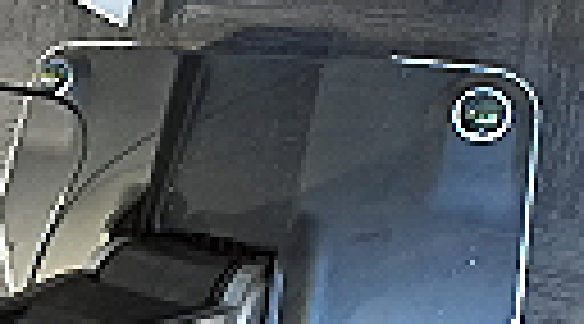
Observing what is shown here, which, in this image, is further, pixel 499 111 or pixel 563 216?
pixel 563 216

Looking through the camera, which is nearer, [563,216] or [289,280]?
[289,280]

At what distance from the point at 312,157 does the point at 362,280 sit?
0.476 ft

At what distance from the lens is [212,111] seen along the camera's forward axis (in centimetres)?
54.6

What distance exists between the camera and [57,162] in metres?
0.554

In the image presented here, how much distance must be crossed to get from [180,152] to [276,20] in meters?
0.376

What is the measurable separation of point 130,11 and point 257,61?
0.393m

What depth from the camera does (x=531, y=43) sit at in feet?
2.108

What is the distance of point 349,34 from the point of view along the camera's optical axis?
2.417 ft

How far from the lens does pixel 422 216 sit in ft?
1.329

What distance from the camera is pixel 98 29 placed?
89.6cm

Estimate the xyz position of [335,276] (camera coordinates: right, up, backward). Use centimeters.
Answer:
(4.6, -12.1, -41.8)

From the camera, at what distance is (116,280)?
0.391 meters

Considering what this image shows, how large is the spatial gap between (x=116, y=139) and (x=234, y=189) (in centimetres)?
17.3

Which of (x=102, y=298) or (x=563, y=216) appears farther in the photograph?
(x=563, y=216)

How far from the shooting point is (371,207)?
1.385ft

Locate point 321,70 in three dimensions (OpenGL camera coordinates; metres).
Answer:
(0.039, 0.118, -0.522)

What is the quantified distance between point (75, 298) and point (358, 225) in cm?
26.7

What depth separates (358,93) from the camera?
17.87 inches

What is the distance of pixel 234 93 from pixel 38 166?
286mm

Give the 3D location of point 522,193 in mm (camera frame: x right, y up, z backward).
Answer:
(228, -32, -381)
